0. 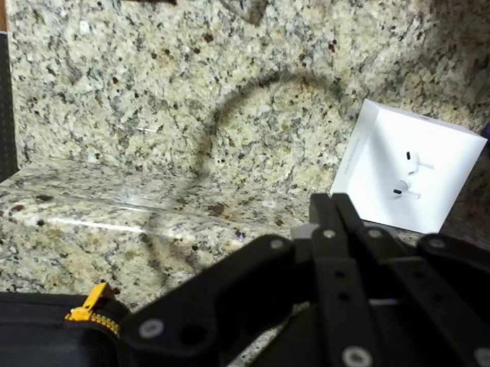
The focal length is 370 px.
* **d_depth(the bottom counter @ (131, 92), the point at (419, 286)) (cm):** 25
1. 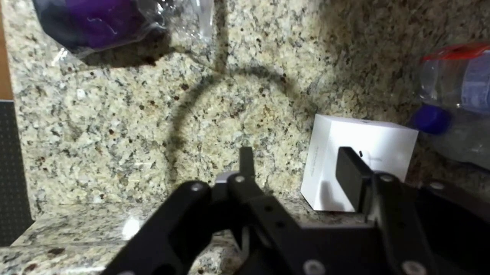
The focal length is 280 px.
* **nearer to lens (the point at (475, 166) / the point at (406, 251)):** point at (406, 251)
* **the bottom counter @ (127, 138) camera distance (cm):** 30
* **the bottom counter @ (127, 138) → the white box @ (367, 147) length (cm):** 26
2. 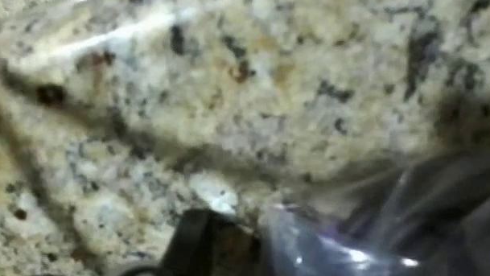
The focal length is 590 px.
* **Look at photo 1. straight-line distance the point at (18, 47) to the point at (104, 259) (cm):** 22
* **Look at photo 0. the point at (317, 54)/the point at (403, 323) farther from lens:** point at (317, 54)
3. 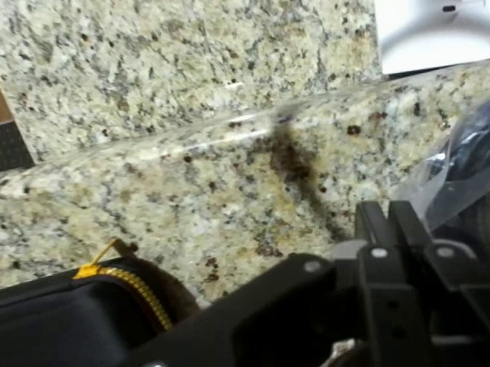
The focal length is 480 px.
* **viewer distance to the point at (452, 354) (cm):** 9
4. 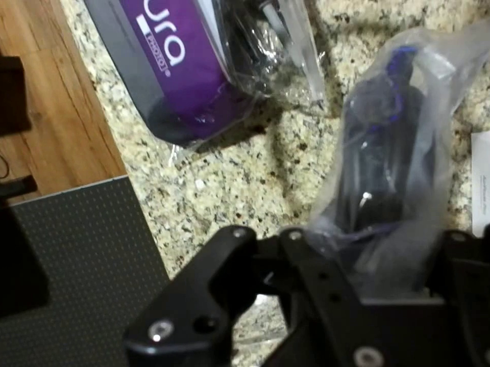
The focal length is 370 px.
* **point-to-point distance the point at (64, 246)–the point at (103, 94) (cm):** 120
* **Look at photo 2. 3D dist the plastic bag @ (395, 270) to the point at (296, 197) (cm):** 3
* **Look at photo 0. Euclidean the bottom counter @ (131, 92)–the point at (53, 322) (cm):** 20
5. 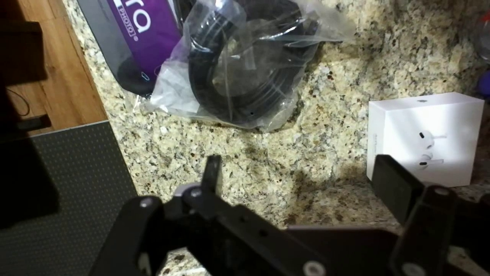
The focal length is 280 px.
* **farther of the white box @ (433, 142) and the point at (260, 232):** white box @ (433, 142)
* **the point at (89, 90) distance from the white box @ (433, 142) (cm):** 126
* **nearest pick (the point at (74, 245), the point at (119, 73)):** point at (119, 73)
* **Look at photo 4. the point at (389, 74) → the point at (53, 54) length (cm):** 128
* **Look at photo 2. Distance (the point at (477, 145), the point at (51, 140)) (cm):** 11
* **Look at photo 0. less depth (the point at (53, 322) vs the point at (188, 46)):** point at (53, 322)
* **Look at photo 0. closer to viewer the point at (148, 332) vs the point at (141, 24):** point at (148, 332)
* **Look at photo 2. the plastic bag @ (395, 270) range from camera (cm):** 15
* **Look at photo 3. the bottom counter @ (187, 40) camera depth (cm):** 38
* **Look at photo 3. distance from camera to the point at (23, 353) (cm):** 28
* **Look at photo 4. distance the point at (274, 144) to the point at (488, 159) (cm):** 18
